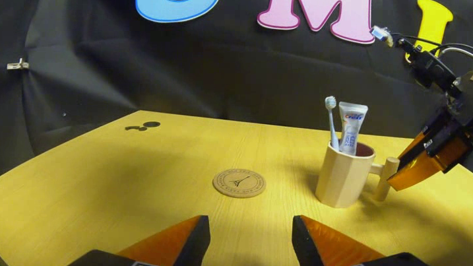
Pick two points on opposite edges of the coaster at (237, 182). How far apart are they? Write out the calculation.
Physical size: about 9.2 cm
Opposite edges: (212, 183), (264, 183)
Size in pixels = 264 - 212 = 52 px
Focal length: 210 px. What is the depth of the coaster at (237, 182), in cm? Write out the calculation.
Distance from the camera = focal length * physical size / size in pixels = 210 * 9.2 / 52 = 37.2 cm
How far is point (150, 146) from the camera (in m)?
0.46
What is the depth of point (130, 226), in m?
0.22
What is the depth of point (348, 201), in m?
0.30
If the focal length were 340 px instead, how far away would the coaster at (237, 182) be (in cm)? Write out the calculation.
Distance from the camera = focal length * physical size / size in pixels = 340 * 9.2 / 52 = 60.2 cm
